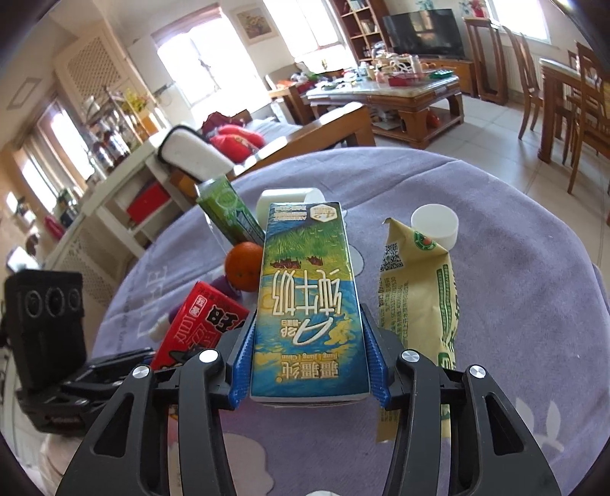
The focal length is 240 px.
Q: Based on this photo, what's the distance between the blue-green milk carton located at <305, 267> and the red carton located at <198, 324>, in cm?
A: 7.0 cm
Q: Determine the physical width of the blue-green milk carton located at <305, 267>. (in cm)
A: 4.7 cm
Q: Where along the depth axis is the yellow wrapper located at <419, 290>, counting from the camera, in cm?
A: 11.2 cm
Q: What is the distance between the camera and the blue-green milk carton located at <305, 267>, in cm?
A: 12.0 cm
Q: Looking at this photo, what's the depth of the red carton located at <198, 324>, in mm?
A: 122 mm
